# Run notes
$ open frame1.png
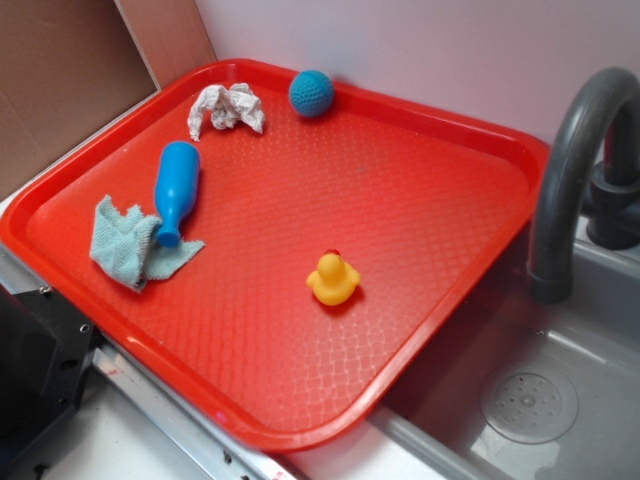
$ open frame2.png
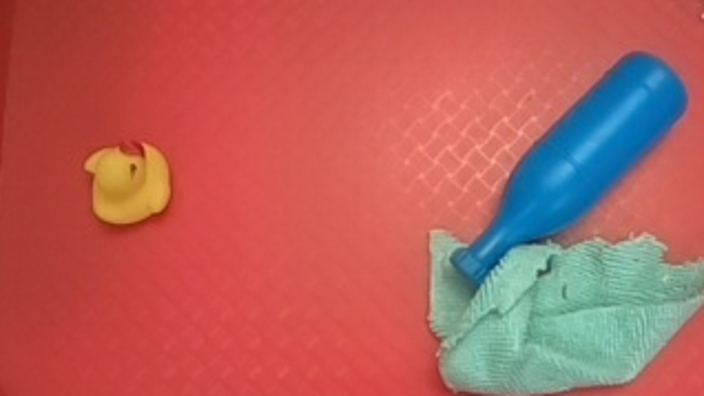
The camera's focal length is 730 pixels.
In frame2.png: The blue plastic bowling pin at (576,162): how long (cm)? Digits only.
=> 11.4
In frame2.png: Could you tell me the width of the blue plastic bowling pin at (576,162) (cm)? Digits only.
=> 3.3
